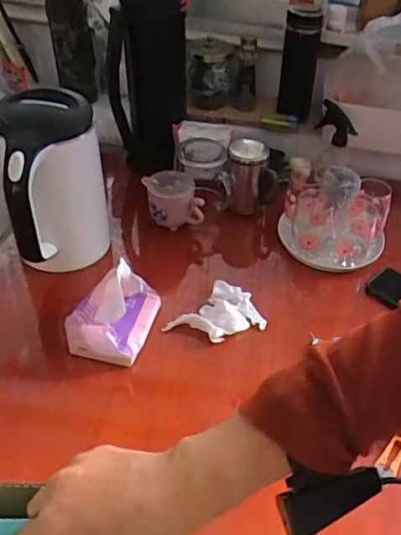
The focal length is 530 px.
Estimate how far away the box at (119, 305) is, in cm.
74.6
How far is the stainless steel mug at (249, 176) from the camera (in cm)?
100.5
